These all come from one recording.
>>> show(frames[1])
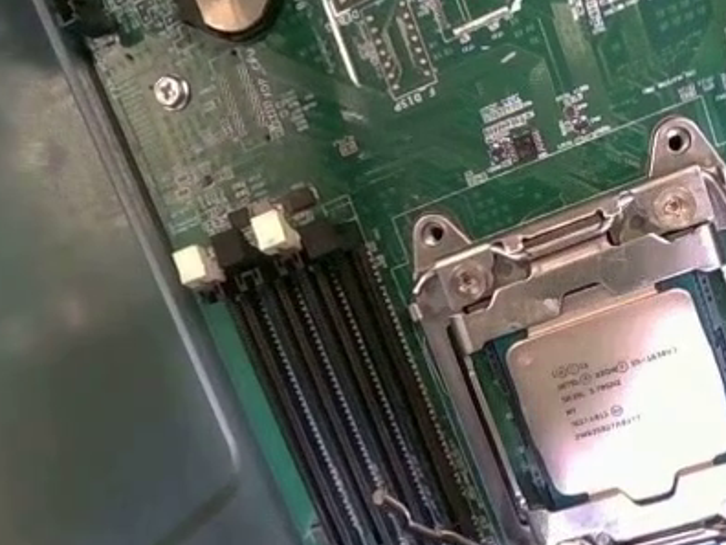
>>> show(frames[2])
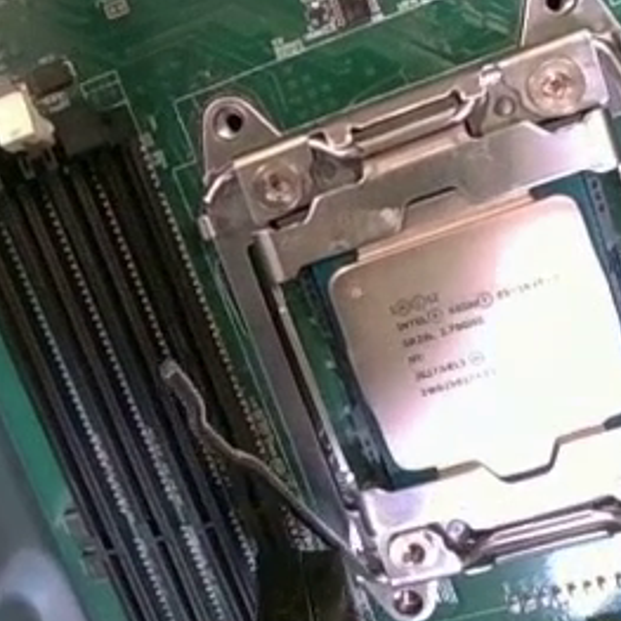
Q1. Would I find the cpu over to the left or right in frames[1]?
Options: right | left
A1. right

